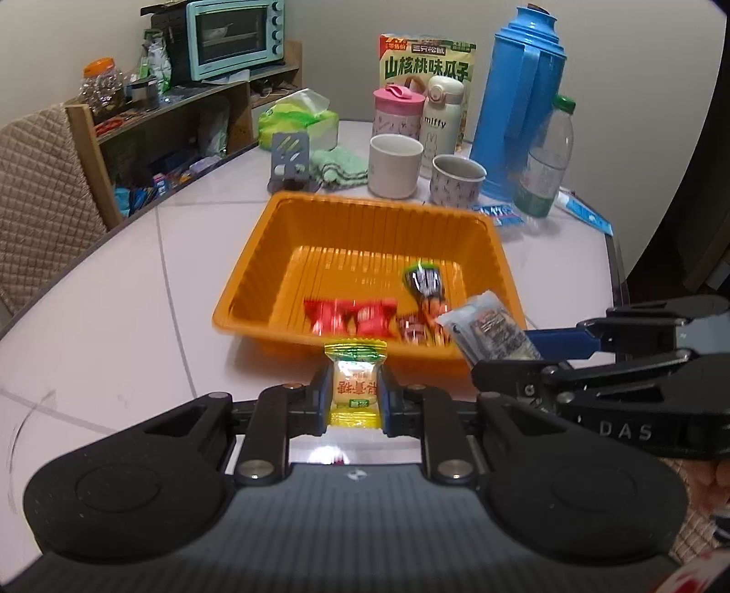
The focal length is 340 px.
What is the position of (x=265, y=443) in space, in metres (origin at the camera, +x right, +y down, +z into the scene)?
(-0.021, 0.035, 0.070)

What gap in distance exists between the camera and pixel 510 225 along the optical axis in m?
0.46

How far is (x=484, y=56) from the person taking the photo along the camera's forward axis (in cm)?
90.4

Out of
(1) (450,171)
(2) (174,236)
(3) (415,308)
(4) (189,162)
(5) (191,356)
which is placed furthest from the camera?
(4) (189,162)

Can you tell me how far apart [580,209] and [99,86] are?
1331mm

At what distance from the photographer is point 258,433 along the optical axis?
0.07 metres

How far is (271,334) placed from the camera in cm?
26.3

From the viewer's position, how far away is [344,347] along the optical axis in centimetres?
16.3

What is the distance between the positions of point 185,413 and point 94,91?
45.46 inches

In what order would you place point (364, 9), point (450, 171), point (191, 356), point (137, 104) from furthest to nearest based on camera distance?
1. point (364, 9)
2. point (137, 104)
3. point (450, 171)
4. point (191, 356)

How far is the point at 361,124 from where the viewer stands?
2.546 ft

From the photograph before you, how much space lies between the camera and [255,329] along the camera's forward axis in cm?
26.4

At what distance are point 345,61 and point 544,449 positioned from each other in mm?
1403

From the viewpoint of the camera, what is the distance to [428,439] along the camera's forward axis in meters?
0.07

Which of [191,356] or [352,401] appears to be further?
[191,356]

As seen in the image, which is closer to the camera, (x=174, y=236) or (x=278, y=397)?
(x=278, y=397)

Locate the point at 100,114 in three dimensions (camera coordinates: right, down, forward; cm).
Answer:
(-79.0, -53.8, 72.5)

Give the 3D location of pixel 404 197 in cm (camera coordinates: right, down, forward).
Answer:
(7.8, -14.5, 52.9)

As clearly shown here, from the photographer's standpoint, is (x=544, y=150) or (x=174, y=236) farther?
(x=174, y=236)

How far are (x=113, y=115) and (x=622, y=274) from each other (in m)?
1.35

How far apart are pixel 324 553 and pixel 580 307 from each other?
0.48m

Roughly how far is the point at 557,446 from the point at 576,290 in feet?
1.49

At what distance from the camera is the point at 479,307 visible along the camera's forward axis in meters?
0.19
